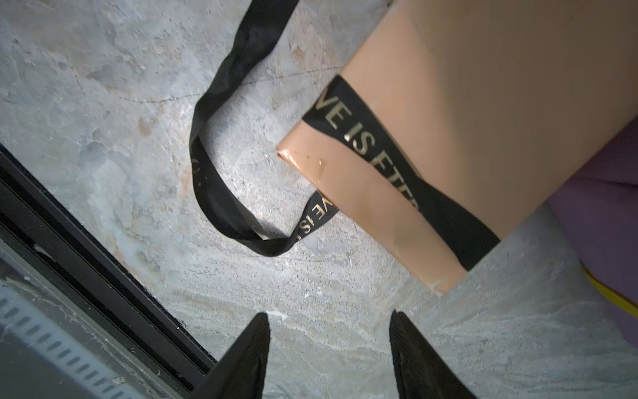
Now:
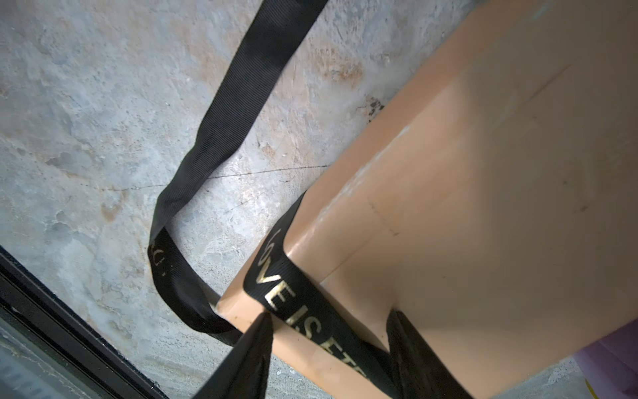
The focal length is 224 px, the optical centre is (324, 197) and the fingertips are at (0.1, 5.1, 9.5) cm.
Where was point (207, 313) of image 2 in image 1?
[240, 225]
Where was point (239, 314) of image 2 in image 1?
[298, 149]
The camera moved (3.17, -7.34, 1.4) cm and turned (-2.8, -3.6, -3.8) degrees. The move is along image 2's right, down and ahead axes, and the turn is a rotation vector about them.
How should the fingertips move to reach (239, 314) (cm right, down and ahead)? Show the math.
Same point in image 1: (298, 149)
Lens distortion: small
Corrected for the turn = (298, 149) rotated by (2.8, 3.6, 3.8) degrees = (316, 137)
Shift in y = 137 − 314 = -177 px
Pixels from centre = 137 − 197 = -60 px
Depth = (focal length × move down − pixels from centre × move ahead) / shift = (224 × (-7.34) − (-60) × 1.4) / (-177) = (-1644.16 − (-84)) / (-177) = -1560.16 / (-177) = 8.8 cm
Right of the camera ≈ -3.4 cm
Down from the camera ≈ 4.3 cm
From the fingertips = (right, down, depth) − fingertips = (-3.4, 4.3, 8.8) − (0.1, 5.1, 9.5) = (-3.5, -0.8, -0.7) cm
Is that point where the fingertips would close? maybe
